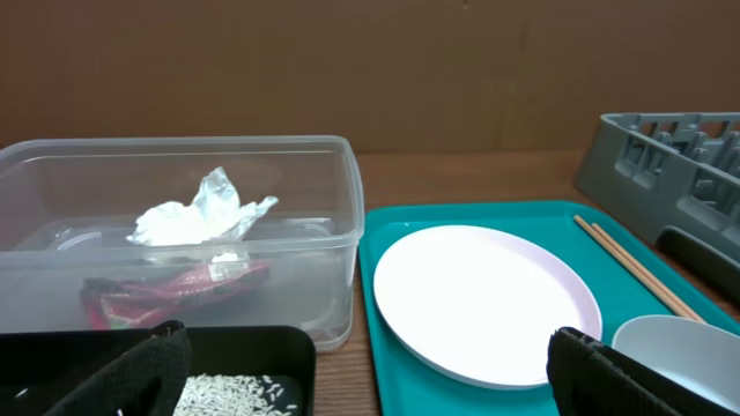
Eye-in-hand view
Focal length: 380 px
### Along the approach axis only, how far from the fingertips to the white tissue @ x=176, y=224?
0.229 metres in the pointing direction.

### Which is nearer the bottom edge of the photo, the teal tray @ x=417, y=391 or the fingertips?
The teal tray @ x=417, y=391 is nearer the bottom of the photo than the fingertips.

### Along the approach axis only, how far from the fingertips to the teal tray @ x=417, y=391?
0.111 metres in the pointing direction.

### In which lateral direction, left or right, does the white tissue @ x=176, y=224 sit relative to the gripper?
It's left for the white tissue @ x=176, y=224.

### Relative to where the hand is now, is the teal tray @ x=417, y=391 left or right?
My answer: right.

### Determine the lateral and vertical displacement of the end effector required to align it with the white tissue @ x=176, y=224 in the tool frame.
Go 0.178 metres left and 0.091 metres down.

